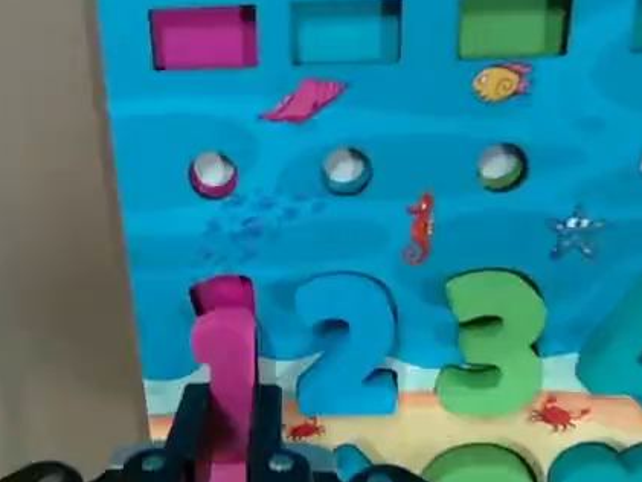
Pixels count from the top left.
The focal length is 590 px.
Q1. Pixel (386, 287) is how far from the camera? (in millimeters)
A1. 154 mm

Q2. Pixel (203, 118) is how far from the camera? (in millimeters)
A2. 139 mm

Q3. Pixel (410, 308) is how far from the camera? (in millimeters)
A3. 156 mm

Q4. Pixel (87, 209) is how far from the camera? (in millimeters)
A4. 151 mm

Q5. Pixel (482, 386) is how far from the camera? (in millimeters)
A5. 159 mm

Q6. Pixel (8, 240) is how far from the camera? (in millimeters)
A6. 152 mm

